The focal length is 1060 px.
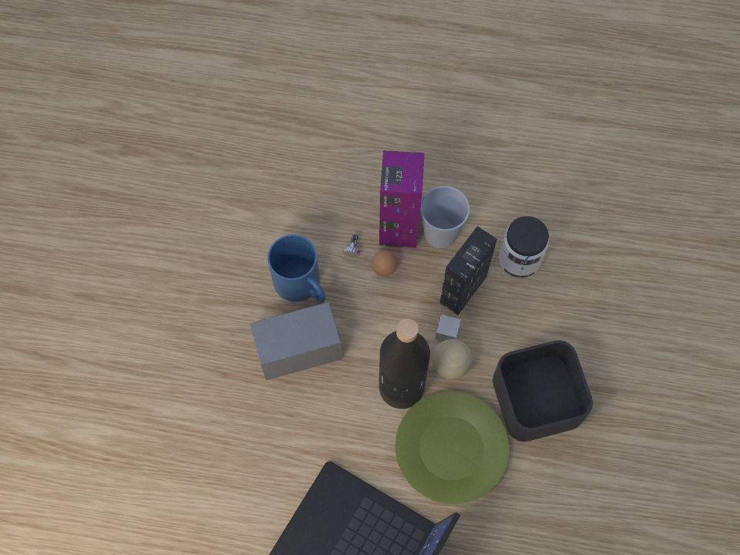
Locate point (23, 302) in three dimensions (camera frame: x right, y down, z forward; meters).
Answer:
(-0.597, 0.043, 1.818)

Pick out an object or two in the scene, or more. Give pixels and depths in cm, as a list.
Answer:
- plate [452,447]: 172.1 cm
- box [467,270]: 165.9 cm

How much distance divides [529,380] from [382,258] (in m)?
0.321

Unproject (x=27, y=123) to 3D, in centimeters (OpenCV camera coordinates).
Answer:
(-63.2, -28.4, 194.8)

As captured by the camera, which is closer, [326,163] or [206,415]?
[206,415]

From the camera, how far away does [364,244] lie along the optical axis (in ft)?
6.095

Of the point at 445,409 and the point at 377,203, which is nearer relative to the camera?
the point at 445,409

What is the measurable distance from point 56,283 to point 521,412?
0.826m

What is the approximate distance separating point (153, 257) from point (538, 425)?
0.722 m

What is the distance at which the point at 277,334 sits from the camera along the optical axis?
170.1 cm

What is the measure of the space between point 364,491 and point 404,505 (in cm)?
6.7

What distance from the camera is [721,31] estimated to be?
6.631ft

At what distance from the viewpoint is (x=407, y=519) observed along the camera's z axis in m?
1.671

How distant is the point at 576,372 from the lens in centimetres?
171.8

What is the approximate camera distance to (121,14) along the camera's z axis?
203.6 centimetres

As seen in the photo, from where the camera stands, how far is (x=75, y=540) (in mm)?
1671

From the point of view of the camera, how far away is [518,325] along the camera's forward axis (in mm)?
1802
